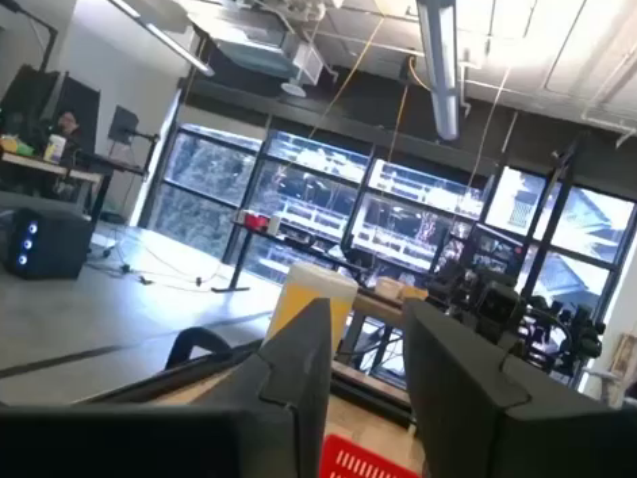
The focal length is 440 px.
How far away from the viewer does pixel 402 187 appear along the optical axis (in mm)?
4618

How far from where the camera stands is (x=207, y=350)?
28.69 inches

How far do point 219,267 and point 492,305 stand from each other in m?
4.629

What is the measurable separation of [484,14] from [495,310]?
10.690 feet

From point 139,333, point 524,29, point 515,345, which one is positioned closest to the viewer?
point 515,345

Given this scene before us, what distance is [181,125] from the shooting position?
5.532 m

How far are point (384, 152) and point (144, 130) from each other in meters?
2.673

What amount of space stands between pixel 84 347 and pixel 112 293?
1.103m

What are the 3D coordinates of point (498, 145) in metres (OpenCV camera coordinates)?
(1.820, -0.944, 4.363)

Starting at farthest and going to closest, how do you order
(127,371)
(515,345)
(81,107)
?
(81,107)
(127,371)
(515,345)

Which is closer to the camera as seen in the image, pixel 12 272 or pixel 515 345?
pixel 515 345

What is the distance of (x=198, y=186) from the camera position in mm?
5346

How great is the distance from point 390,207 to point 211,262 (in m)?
2.128

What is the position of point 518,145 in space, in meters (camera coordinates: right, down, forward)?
(1.995, -0.930, 4.289)

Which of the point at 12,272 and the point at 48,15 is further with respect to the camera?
the point at 48,15

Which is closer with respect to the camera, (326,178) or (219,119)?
(326,178)

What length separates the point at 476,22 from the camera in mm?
3288

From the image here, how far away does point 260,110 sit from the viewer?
17.216 ft

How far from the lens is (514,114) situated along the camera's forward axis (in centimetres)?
433.9

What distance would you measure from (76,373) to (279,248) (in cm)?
289.7

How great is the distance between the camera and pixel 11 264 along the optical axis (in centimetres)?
320.1

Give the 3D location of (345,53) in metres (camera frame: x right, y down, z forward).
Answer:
(0.295, -1.996, 4.713)

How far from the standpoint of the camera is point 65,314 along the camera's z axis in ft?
9.274
